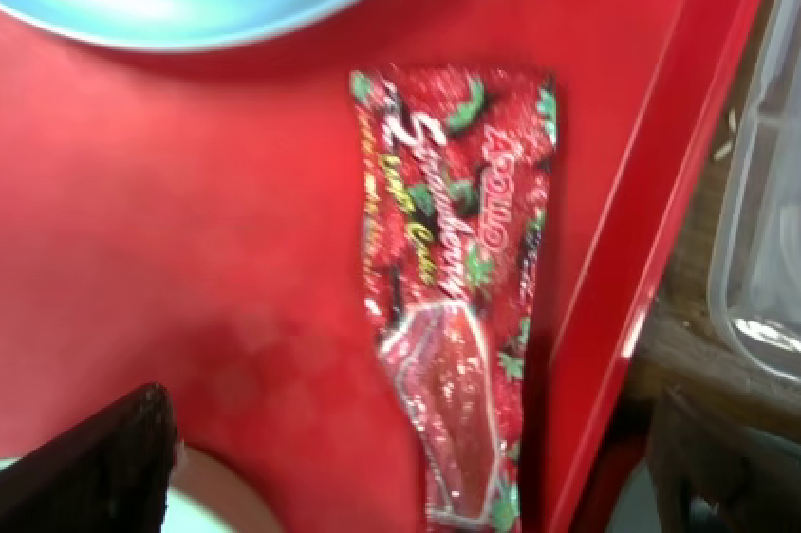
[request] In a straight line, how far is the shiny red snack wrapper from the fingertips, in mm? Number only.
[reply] 79
